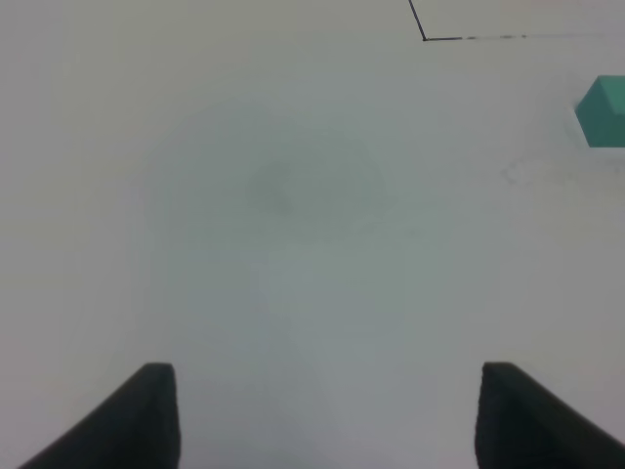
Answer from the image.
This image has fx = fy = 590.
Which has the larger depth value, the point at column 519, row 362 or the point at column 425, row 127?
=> The point at column 425, row 127, I'd say.
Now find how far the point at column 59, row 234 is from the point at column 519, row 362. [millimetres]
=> approx 307 millimetres
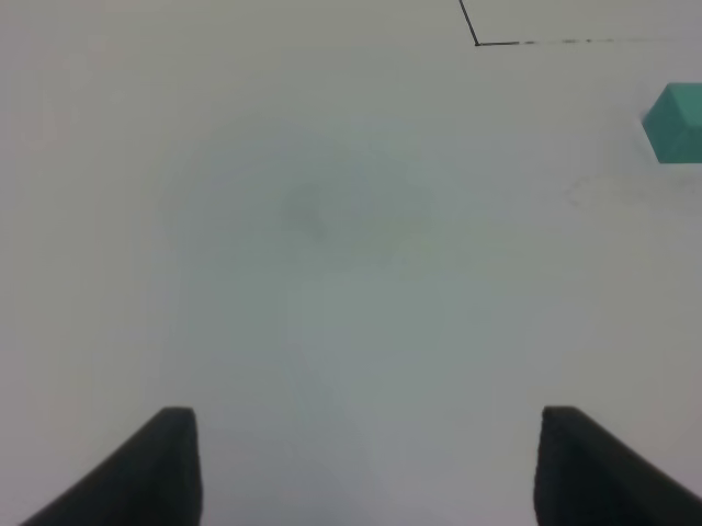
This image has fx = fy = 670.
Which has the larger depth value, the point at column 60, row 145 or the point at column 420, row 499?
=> The point at column 60, row 145, I'd say.
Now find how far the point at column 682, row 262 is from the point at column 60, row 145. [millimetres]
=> approx 408 millimetres
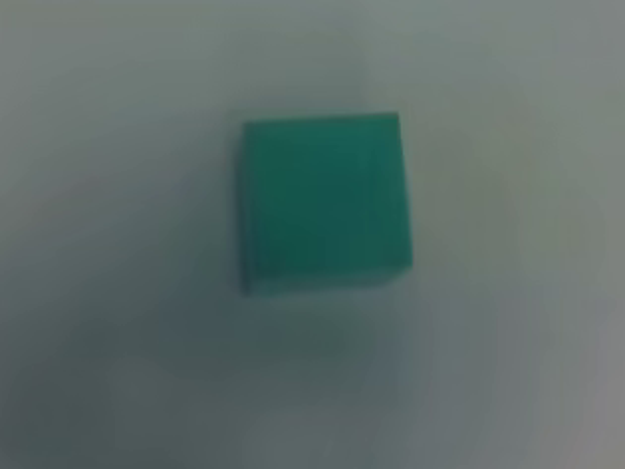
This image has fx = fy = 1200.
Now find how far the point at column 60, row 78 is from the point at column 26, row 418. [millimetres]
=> approx 97 millimetres
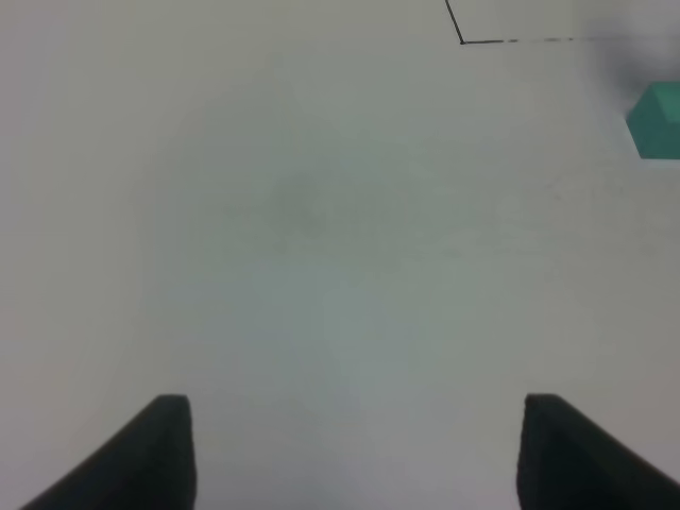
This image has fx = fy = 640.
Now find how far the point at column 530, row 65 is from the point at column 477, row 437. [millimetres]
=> approx 306 millimetres
